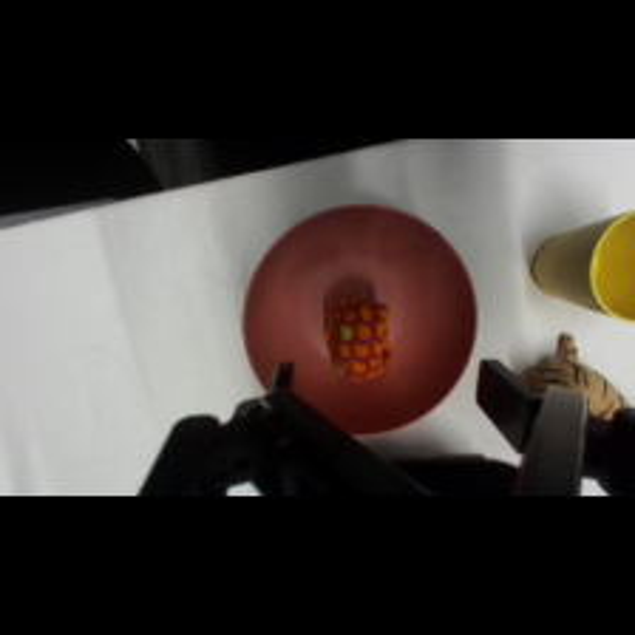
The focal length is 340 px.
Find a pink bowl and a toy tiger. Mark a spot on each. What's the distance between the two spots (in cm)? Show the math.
Pink bowl: at (395, 259), depth ≈ 29.5 cm
Toy tiger: at (565, 369), depth ≈ 28.6 cm
Difference across the image ≈ 16.9 cm
Depth difference = 29.5 - 28.6 = 0.9 cm
Straight-line distance = √(difference across the image² + depth difference²) = √(16.9² + 0.9²) = 16.9 cm
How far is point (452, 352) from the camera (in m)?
0.27
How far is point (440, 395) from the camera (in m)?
0.26
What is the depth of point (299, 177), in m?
0.30
